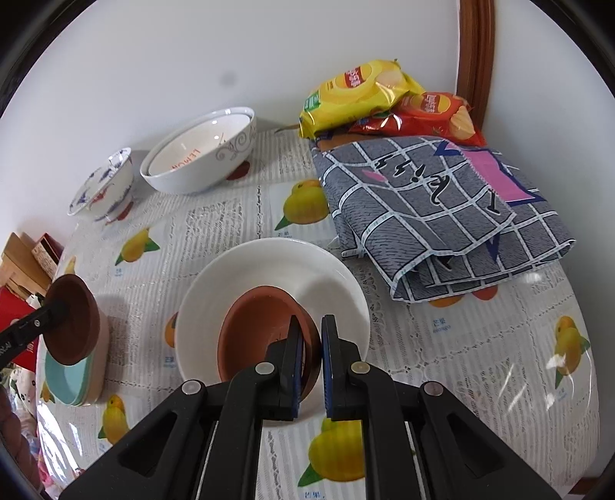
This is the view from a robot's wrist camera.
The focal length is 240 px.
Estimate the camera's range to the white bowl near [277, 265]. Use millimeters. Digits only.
167

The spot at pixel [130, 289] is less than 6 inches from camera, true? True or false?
False

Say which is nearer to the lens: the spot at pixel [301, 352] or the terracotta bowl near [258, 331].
spot at pixel [301, 352]

